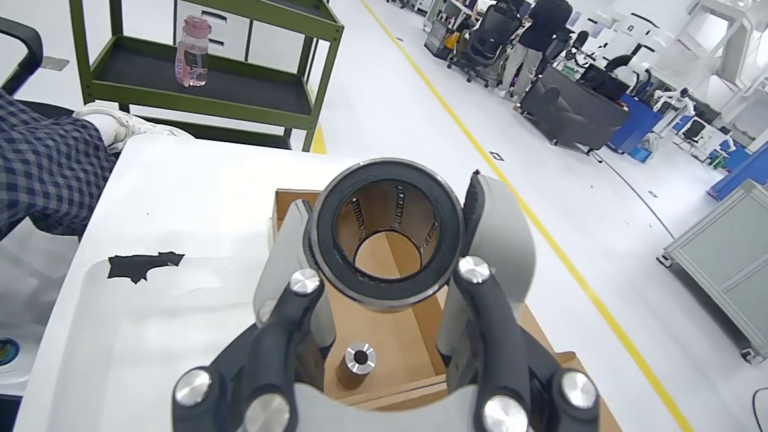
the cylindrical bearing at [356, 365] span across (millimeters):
37
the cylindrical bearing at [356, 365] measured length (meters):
0.062
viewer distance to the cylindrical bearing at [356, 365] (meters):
0.365
